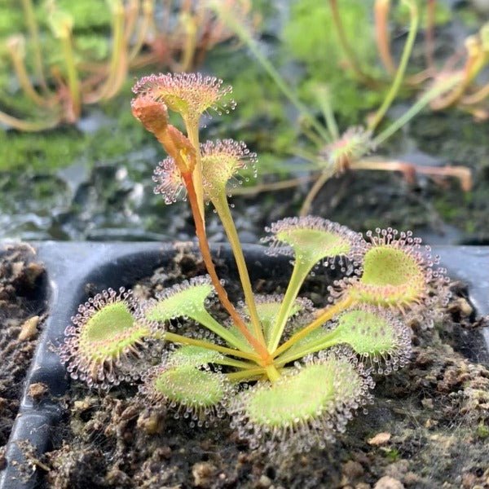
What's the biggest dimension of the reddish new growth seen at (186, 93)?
0.012 m
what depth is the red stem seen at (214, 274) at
0.119 m
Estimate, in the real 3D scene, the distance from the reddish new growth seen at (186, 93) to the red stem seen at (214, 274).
0.022 m
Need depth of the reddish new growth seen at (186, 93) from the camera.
0.118 m
